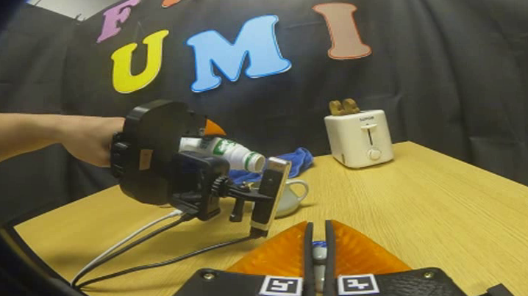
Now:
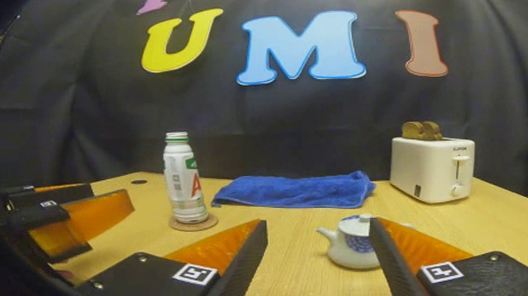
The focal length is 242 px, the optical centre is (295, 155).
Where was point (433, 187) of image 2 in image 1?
[351, 154]
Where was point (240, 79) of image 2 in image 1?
[194, 88]
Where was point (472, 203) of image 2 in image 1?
[394, 165]
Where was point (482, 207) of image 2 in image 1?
[400, 168]
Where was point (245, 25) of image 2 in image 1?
[188, 41]
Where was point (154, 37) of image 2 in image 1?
[118, 62]
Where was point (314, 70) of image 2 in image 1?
[249, 71]
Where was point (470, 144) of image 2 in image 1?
[378, 113]
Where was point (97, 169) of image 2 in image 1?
[100, 183]
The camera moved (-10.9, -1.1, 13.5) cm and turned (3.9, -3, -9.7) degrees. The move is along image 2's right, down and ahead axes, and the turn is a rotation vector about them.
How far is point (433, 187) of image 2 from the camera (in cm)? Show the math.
In image 1: (351, 154)
Lens distortion: too large to triangulate
Estimated depth ≈ 40.6 cm
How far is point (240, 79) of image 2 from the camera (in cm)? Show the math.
In image 1: (194, 88)
Lens distortion: too large to triangulate
Estimated depth ≈ 66.2 cm
